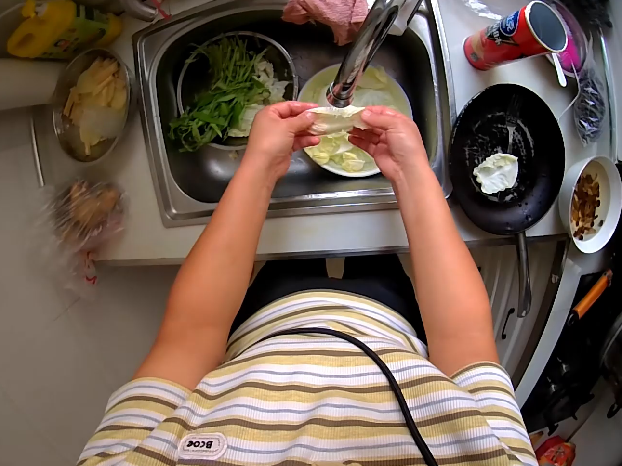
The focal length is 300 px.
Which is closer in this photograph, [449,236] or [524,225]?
[449,236]

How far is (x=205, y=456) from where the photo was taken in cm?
14.4

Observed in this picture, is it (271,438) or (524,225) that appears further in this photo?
(524,225)

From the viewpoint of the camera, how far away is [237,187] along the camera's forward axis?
1.138 ft

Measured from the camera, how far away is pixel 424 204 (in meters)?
0.33

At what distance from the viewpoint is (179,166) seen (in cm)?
57.2

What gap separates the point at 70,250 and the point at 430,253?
0.60 meters

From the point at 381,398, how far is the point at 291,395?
72 mm

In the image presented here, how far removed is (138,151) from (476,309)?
639 mm

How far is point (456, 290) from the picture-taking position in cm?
31.0

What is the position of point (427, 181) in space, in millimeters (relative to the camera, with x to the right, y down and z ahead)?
(141, -62, 333)

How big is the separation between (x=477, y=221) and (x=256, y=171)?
408 millimetres

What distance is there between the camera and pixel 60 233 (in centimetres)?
42.3

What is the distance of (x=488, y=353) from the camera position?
10.74 inches

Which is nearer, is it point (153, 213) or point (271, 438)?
point (271, 438)

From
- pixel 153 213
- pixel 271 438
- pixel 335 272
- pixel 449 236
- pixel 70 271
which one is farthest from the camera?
pixel 335 272

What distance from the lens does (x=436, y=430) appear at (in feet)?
0.54

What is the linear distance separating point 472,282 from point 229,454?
0.30 meters

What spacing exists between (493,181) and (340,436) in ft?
1.58

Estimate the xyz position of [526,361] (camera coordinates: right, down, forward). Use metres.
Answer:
(0.642, 0.358, 0.629)

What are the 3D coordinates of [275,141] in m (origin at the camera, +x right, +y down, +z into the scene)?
(-0.042, -0.112, 0.346)

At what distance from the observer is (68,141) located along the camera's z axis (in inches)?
18.01

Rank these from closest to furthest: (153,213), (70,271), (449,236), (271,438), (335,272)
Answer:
(271,438) < (449,236) < (70,271) < (153,213) < (335,272)
